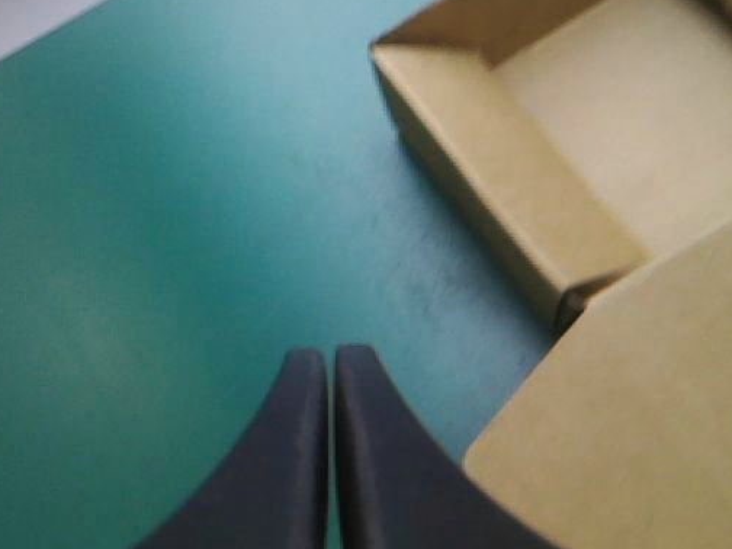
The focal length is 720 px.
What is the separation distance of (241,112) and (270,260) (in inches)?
5.11

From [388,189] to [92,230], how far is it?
23.1 cm

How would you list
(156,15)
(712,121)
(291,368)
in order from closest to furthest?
(291,368) → (712,121) → (156,15)

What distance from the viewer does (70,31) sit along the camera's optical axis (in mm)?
614

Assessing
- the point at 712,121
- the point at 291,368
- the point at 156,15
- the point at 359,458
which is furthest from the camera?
the point at 156,15

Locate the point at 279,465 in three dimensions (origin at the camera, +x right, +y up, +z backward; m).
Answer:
(-0.010, -0.021, -0.083)

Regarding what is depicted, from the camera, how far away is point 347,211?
0.502 metres

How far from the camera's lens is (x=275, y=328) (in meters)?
0.484

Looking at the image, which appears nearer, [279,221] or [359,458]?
[359,458]

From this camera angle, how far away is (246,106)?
55.0 cm

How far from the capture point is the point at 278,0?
1.900 feet

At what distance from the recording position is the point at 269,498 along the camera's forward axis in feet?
0.249

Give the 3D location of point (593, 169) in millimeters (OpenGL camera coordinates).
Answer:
(147, 69, -474)

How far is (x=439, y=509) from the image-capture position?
0.245 ft

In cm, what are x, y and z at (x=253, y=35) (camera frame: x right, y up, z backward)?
(-9.2, 19.6, -57.2)

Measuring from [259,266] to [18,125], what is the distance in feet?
0.874

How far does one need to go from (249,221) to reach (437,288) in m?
0.146

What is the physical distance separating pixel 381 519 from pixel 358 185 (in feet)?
1.455

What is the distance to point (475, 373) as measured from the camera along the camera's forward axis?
1.474ft

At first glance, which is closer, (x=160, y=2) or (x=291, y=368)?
(x=291, y=368)

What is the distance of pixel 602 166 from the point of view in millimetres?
473

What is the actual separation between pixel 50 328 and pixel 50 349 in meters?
0.015

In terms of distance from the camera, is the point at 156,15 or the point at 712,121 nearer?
the point at 712,121
